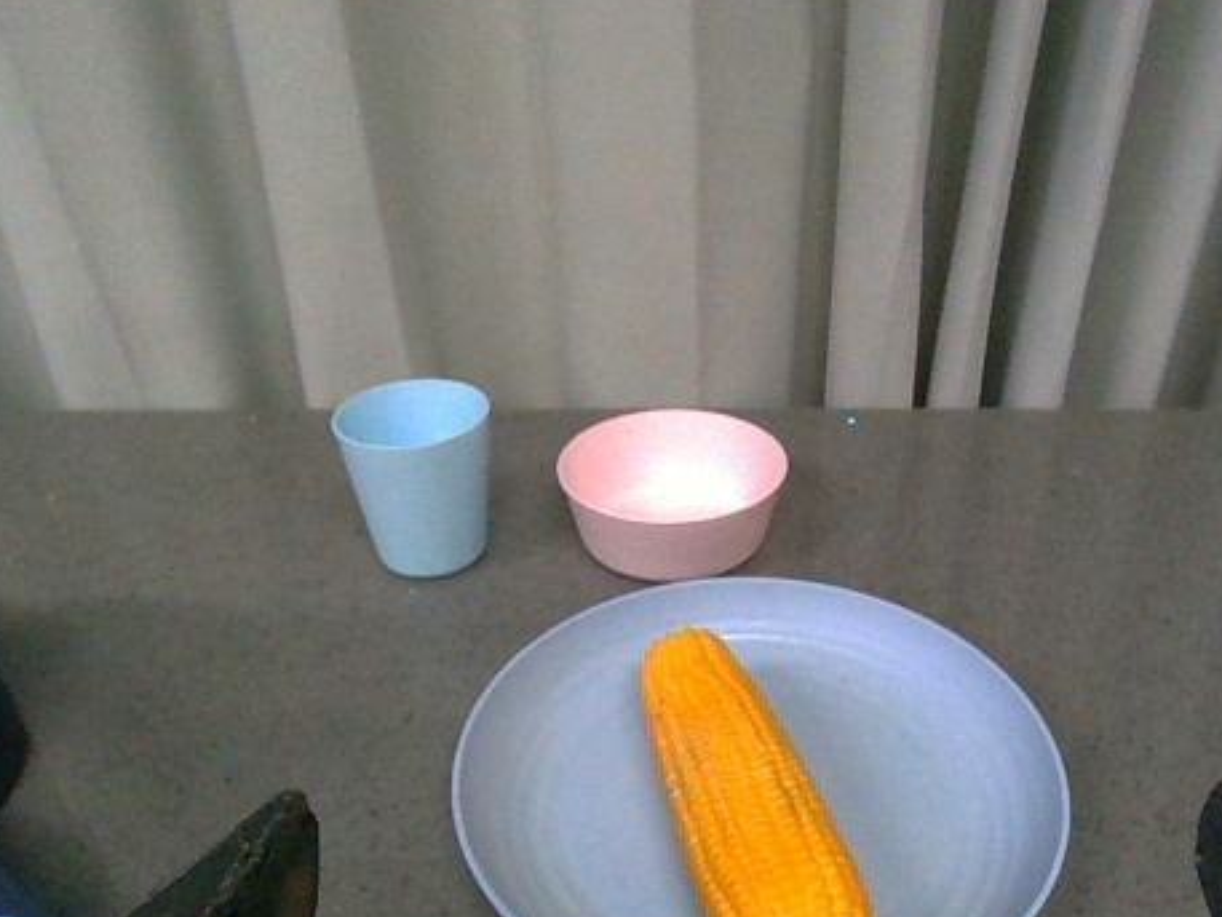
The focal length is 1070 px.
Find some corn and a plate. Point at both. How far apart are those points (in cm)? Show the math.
Corn: pixel (768, 859), depth ~ 34.0 cm
Plate: pixel (929, 752), depth ~ 43.2 cm
Gap across the image ~ 7.6 cm
Depth gap = 43.2 - 34.0 = 9.2 cm
Distance = sqrt(gap across the image**2 + depth gap**2) = sqrt(7.6**2 + 9.2**2) = 11.9 cm
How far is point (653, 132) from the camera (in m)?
0.616
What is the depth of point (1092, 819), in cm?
41.0
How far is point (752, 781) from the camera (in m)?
0.367
